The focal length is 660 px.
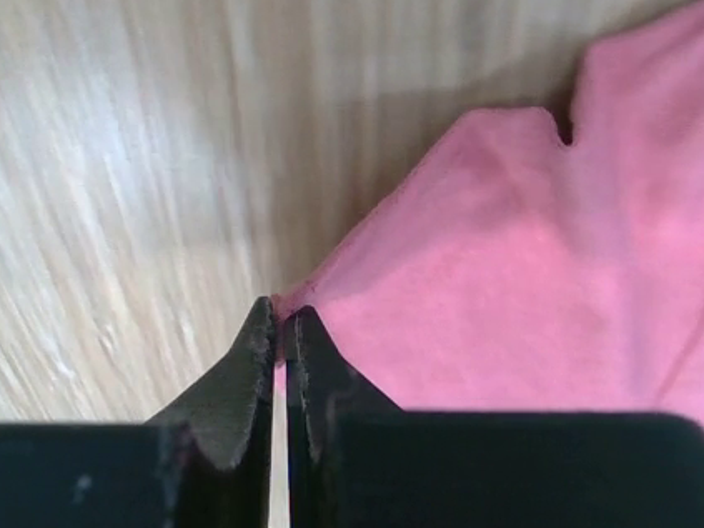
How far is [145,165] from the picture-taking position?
0.499 feet

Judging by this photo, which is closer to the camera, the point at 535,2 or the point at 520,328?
the point at 535,2

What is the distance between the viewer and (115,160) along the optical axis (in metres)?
0.15

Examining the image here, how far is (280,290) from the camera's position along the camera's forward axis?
0.605ft

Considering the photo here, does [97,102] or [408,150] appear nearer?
[97,102]

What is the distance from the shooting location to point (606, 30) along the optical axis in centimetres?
14.8

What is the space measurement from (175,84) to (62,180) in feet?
0.12

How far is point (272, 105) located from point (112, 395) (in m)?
0.11

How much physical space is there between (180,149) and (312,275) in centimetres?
5.2

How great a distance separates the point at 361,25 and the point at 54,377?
0.14 m

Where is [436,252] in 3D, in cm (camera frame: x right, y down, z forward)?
(2.3, -0.3, 18.1)

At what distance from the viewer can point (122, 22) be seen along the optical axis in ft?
0.42

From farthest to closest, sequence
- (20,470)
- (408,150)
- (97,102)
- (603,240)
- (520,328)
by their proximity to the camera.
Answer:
(520,328) > (603,240) > (408,150) > (97,102) > (20,470)

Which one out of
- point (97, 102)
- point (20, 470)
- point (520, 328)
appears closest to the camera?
point (20, 470)

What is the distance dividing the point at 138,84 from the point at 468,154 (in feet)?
0.26

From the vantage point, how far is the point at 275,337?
128 millimetres

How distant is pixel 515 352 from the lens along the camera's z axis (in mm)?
215

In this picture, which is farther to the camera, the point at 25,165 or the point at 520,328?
the point at 520,328

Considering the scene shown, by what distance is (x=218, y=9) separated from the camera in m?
0.13

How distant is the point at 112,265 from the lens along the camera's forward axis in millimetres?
170

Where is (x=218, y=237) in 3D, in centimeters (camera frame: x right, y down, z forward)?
(-3.5, -0.7, 16.9)

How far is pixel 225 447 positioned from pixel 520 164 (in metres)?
0.12

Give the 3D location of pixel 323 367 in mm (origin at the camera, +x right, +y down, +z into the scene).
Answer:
(-5, 17, 107)
